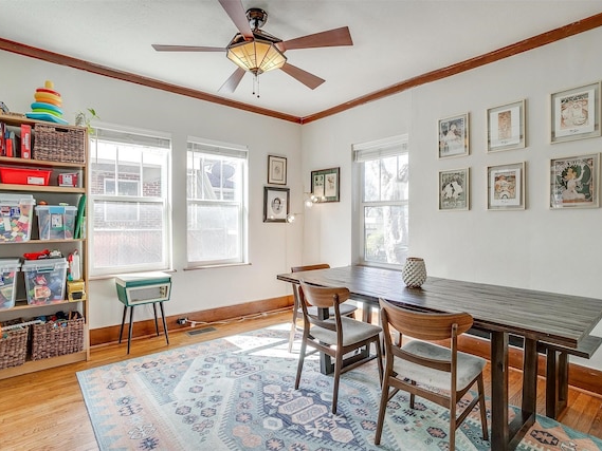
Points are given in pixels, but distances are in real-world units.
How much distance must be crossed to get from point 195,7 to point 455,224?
281cm

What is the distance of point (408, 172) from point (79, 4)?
10.2 feet

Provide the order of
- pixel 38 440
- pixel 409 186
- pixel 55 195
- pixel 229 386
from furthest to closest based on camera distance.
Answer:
pixel 409 186 → pixel 55 195 → pixel 229 386 → pixel 38 440

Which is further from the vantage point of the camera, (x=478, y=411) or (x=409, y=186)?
(x=409, y=186)

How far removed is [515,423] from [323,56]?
303cm

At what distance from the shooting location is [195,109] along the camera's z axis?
3.82 meters

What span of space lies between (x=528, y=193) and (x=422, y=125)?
3.94ft

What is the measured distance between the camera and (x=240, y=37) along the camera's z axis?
6.99 ft

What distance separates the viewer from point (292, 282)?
268 cm

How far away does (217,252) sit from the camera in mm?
4123

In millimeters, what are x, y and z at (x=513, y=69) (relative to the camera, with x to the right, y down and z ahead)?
(1779, -1312, 2846)

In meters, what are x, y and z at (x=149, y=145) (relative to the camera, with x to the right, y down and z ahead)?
(-1.60, -0.85, 3.53)

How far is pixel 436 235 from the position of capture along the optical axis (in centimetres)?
337

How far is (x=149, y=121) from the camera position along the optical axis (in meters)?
3.51

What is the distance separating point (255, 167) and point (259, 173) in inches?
4.0

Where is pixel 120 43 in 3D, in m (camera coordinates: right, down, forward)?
(-1.50, -1.50, 2.75)

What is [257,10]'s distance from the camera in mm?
2280

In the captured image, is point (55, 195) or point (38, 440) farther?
point (55, 195)

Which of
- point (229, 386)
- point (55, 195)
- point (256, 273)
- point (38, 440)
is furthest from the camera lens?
point (256, 273)

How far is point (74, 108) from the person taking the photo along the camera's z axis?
308 cm

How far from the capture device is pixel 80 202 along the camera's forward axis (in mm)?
2871

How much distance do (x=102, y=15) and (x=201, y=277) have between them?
2618 mm

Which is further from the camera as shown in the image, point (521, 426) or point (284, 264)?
point (284, 264)
